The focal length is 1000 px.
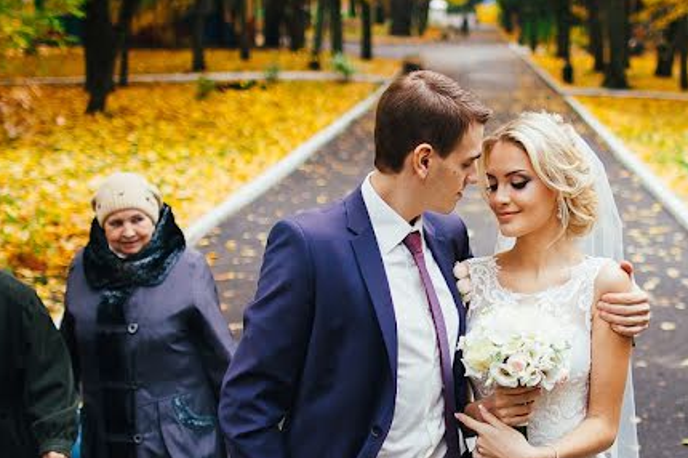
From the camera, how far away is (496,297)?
9.84 ft

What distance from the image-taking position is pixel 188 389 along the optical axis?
4.45 metres

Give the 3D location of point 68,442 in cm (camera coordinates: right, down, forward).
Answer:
(-116, 91, 428)

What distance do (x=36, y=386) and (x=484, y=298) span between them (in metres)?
2.17

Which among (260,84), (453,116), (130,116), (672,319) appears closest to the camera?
(453,116)

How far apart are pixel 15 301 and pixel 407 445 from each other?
2.14 metres

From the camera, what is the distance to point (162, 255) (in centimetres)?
445

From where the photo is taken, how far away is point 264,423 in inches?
109

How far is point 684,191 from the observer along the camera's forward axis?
15.0 metres

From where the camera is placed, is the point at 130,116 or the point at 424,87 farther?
the point at 130,116

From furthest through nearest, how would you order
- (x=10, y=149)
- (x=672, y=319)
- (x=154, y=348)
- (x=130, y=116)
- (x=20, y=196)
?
(x=130, y=116), (x=10, y=149), (x=20, y=196), (x=672, y=319), (x=154, y=348)

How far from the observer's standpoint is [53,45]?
2356cm

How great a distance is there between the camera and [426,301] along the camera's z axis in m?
2.88

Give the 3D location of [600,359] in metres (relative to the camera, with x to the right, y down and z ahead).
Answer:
(0.75, 0.38, 2.89)

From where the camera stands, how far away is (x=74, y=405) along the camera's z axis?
432cm

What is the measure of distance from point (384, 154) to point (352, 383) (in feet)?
2.11

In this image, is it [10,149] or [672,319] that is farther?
[10,149]

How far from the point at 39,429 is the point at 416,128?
7.84 feet

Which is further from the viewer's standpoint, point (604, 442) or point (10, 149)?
point (10, 149)

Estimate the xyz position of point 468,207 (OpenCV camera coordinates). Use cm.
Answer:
(178, -31, 1426)

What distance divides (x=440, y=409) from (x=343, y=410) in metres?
0.30

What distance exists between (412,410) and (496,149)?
80 cm

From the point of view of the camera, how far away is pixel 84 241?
1156 centimetres
